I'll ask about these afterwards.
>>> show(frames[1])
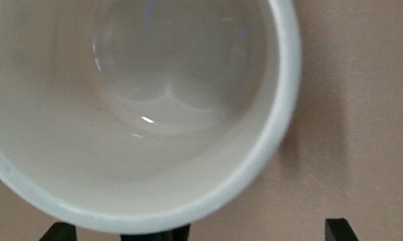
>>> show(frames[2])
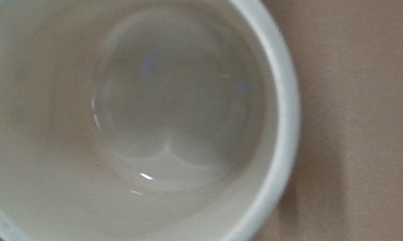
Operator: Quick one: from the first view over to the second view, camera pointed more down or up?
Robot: Up.
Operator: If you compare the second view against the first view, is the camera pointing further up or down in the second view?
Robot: Up.
